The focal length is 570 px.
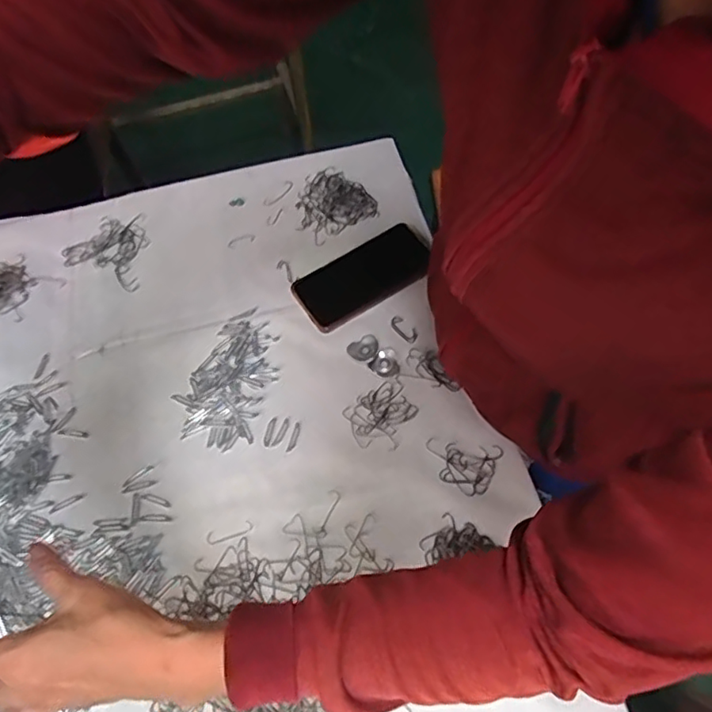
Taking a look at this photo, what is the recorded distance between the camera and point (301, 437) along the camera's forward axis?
594mm

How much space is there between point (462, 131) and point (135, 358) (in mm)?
489

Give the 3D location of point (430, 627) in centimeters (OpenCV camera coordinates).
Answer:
(3.7, 13.7, 28.6)

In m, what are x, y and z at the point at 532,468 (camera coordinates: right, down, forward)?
(0.182, 0.116, 0.587)

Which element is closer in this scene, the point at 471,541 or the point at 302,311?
the point at 471,541

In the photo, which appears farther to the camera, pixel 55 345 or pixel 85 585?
pixel 55 345

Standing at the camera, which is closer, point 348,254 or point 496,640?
point 496,640

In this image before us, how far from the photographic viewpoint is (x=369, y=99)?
6.018ft

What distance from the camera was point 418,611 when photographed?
0.961ft

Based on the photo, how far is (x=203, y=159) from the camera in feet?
5.302

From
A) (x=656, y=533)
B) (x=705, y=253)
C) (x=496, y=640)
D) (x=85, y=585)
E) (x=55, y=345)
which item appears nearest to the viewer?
(x=705, y=253)

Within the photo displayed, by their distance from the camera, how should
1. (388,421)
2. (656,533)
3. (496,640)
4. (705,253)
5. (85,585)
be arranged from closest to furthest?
(705,253)
(656,533)
(496,640)
(85,585)
(388,421)

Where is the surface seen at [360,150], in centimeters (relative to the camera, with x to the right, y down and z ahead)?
(0.7, -28.4, 79.1)

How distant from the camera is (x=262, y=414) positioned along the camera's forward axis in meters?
0.608

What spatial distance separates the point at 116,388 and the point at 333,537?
295mm

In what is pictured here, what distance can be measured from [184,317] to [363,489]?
29.3 cm

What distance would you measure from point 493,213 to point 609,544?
16.6cm

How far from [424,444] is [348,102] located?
1.519 m

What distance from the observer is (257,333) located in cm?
65.6

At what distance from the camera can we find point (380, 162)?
794mm

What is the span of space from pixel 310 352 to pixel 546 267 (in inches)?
15.48

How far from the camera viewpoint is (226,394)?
0.616m

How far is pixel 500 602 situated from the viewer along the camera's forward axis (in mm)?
287
